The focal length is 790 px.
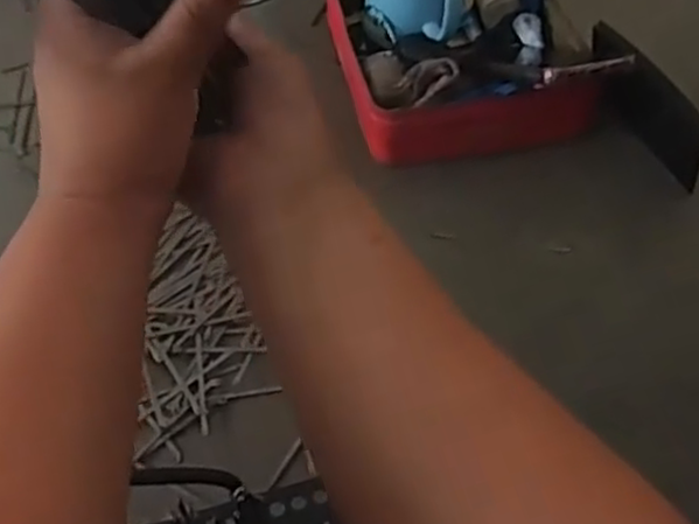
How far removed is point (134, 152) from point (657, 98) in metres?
0.501

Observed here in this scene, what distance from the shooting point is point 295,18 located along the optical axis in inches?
32.21

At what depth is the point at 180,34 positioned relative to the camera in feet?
0.935

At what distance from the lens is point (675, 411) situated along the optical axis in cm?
56.8

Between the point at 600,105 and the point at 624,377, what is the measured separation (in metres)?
0.221

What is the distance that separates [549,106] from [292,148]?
0.365m

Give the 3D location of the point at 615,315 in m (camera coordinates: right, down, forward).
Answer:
(0.193, 0.038, 0.608)

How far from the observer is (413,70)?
672mm

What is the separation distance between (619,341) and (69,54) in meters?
0.455

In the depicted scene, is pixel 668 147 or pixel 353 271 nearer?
pixel 353 271

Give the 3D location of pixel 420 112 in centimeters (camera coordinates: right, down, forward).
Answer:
(5.7, -12.3, 65.0)

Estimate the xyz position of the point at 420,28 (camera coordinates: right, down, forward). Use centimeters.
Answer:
(6.4, -21.5, 72.6)

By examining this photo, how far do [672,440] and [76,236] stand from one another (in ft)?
1.453

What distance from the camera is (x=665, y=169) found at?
0.671 m

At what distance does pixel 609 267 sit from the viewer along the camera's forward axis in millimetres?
621

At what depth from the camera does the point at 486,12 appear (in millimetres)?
769

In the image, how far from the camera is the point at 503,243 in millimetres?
663

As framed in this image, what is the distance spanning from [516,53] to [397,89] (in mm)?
152

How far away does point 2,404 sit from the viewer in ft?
0.812
